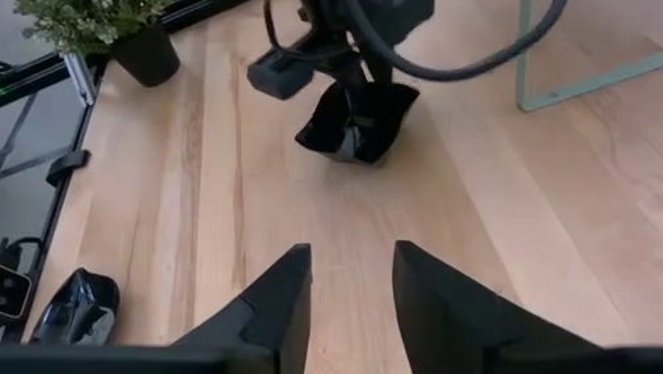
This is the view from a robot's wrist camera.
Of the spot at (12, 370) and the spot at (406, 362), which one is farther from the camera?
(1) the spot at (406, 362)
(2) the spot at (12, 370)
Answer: 1
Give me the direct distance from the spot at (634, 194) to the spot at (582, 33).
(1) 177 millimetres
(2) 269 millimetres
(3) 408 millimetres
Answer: 1
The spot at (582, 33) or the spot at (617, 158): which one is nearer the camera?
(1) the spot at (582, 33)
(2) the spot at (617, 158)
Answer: 2
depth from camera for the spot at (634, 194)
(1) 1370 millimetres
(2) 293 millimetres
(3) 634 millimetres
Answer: 2
